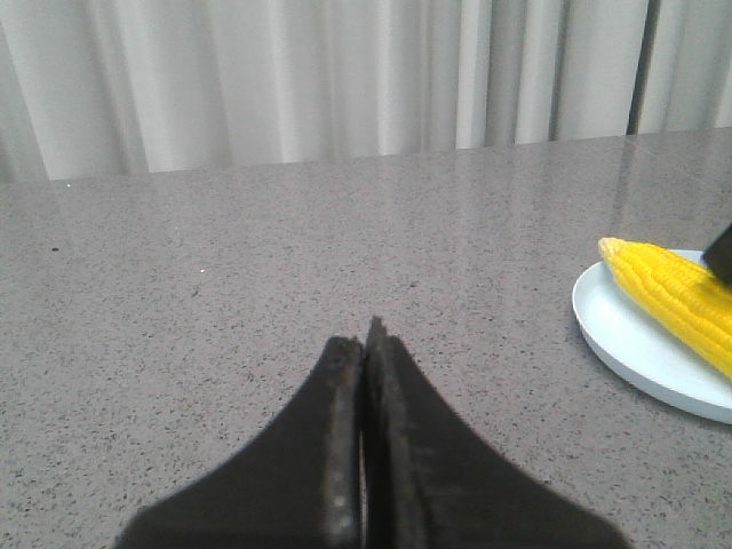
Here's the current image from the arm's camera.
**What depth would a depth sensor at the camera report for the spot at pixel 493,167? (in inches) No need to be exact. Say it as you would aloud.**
twenty-eight inches

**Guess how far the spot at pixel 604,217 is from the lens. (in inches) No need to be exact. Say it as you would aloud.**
twenty-two inches

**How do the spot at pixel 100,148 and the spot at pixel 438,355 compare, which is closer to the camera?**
the spot at pixel 438,355

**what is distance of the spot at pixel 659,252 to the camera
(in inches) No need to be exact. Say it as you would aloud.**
sixteen inches

